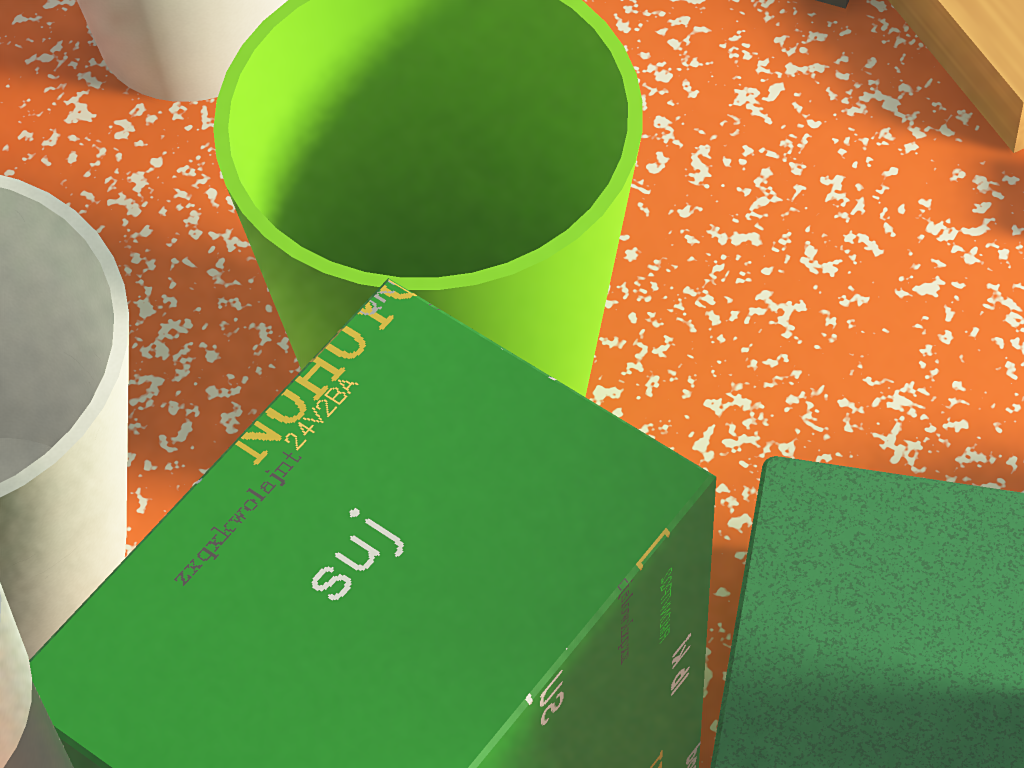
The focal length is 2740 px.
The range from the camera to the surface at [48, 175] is 0.679 metres.
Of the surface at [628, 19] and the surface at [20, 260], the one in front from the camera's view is the surface at [20, 260].
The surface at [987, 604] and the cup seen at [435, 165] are 0.160 metres apart.
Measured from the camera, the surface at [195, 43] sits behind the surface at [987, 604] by 0.110 metres.
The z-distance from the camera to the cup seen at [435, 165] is 0.618 metres.
